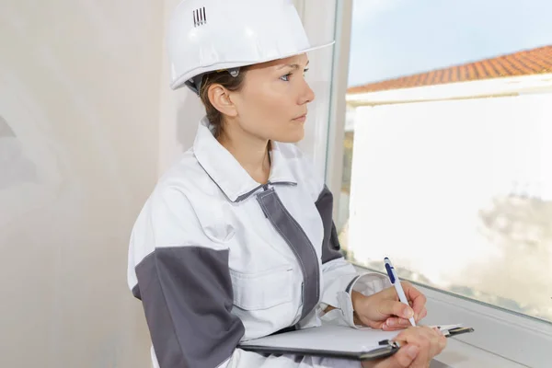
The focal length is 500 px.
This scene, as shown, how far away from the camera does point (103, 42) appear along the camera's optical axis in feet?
3.76

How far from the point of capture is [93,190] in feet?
3.81

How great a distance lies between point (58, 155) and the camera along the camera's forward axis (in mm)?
1101

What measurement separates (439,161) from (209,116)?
0.47 meters

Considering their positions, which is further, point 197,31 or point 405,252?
point 405,252

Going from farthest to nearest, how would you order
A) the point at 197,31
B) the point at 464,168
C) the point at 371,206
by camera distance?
1. the point at 371,206
2. the point at 464,168
3. the point at 197,31

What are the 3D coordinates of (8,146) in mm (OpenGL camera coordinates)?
(-546, 76, -1031)

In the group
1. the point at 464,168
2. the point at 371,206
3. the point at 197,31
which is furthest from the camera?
the point at 371,206

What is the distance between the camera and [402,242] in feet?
3.57

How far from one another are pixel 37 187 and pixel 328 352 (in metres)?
0.75

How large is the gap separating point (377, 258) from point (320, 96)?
394mm

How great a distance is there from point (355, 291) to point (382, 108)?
0.44 meters

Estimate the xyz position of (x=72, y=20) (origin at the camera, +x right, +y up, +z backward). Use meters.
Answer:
(-0.44, 0.35, -1.09)

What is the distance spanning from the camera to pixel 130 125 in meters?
1.22

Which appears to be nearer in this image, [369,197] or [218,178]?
[218,178]

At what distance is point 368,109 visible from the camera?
1174 millimetres

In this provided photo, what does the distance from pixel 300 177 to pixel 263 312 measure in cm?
28

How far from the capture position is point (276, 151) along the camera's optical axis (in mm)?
941

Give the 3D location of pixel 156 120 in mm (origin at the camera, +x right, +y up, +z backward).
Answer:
(-302, 162, -1279)

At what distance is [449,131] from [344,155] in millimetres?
281

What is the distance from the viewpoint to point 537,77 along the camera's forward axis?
0.86 meters

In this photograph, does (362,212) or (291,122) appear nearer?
(291,122)

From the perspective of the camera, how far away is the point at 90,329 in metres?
1.18
